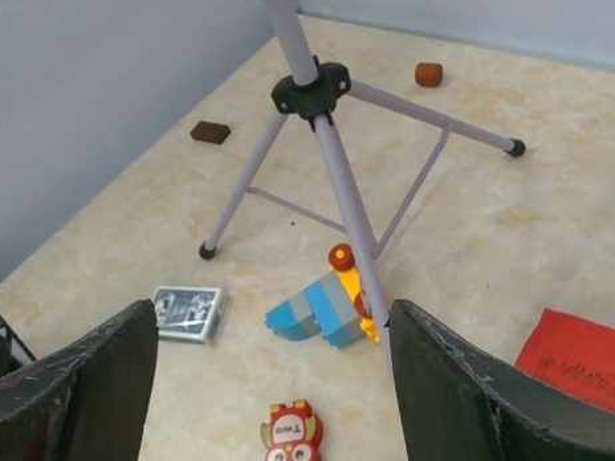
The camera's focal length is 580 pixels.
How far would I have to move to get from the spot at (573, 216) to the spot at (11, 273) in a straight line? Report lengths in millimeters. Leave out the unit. 740
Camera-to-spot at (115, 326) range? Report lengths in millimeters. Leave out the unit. 117
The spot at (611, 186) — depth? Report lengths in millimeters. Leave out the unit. 606
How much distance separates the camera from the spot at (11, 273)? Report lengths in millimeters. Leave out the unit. 813
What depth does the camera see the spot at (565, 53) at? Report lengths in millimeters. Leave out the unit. 763
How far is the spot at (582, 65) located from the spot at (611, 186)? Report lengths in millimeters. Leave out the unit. 209
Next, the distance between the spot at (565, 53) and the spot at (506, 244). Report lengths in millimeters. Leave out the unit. 325
